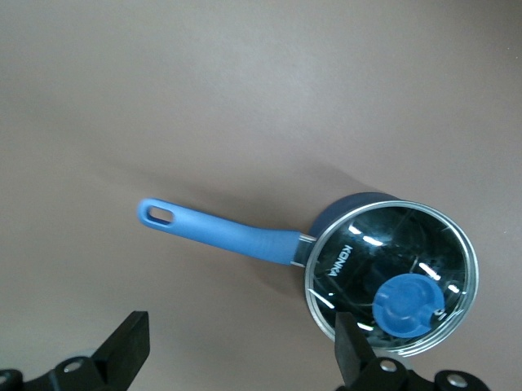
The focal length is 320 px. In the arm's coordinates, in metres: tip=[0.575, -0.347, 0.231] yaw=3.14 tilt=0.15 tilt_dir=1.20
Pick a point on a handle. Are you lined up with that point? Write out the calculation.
Handle: pixel (267, 244)
Going straight down, the gripper lands at: (261, 226)
Error right in the image ≈ 0.006 m
Error up in the image ≈ -0.017 m
Image right, in the arm's axes = (cos(yaw), sin(yaw)) = (cos(3.14), sin(3.14)) = (-1.000, 0.002)
Image up, in the arm's axes = (-sin(yaw), cos(yaw)) = (-0.002, -1.000)
Move = error right × image right + error up × image up = 0.006 × (-1.000, 0.002) + (-0.017) × (-0.002, -1.000) = (-0.006, 0.017) m
Goal = tip + move = (0.575, -0.347) + (-0.006, 0.017) = (0.569, -0.330) m
Distance to move = √((-0.006)² + 0.017²) = 0.018 m
Lined up (within 0.02 m)? 0.018 < 0.02, so yes
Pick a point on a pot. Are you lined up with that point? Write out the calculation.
Pot: pixel (387, 260)
Going straight down, the gripper lands at: (261, 226)
Error right in the image ≈ 0.125 m
Error up in the image ≈ -0.034 m
Image right, in the arm's axes = (cos(yaw), sin(yaw)) = (cos(3.14), sin(3.14)) = (-1.000, 0.002)
Image up, in the arm's axes = (-sin(yaw), cos(yaw)) = (-0.002, -1.000)
Move = error right × image right + error up × image up = 0.125 × (-1.000, 0.002) + (-0.034) × (-0.002, -1.000) = (-0.125, 0.034) m
Goal = tip + move = (0.575, -0.347) + (-0.125, 0.034) = (0.450, -0.313) m
Distance to move = √((-0.125)² + 0.034²) = 0.130 m
Lined up (within 0.02 m)? 0.130 ≥ 0.02, so no
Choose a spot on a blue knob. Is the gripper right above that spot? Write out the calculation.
Blue knob: pixel (406, 300)
Going straight down, the gripper lands at: (261, 226)
Error right in the image ≈ 0.131 m
Error up in the image ≈ -0.056 m
Image right, in the arm's axes = (cos(yaw), sin(yaw)) = (cos(3.14), sin(3.14)) = (-1.000, 0.002)
Image up, in the arm's axes = (-sin(yaw), cos(yaw)) = (-0.002, -1.000)
Move = error right × image right + error up × image up = 0.131 × (-1.000, 0.002) + (-0.056) × (-0.002, -1.000) = (-0.131, 0.056) m
Goal = tip + move = (0.575, -0.347) + (-0.131, 0.056) = (0.444, -0.291) m
Distance to move = √((-0.131)² + 0.056²) = 0.142 m
Lined up (within 0.02 m)? 0.142 ≥ 0.02, so no
